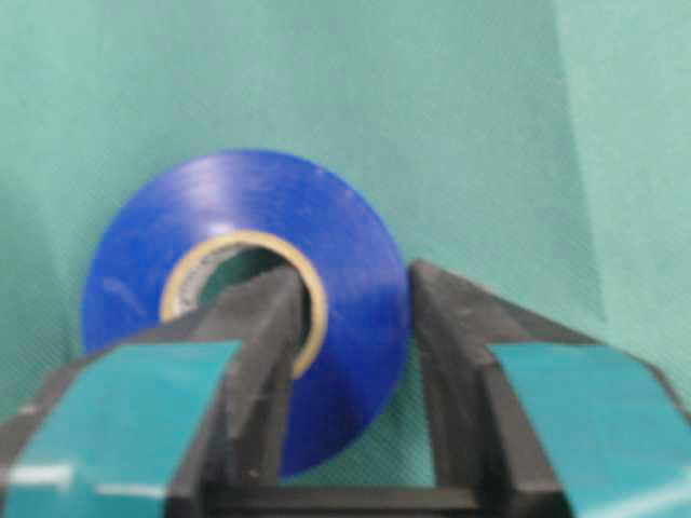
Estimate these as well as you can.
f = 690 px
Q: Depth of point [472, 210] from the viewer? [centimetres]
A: 16.0 cm
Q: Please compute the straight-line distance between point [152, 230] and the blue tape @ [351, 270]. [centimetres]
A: 3.9 cm
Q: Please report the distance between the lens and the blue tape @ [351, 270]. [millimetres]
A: 133 mm
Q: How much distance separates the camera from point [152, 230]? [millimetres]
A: 133 mm
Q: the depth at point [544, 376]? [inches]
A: 3.7 in
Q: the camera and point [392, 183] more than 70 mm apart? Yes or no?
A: yes
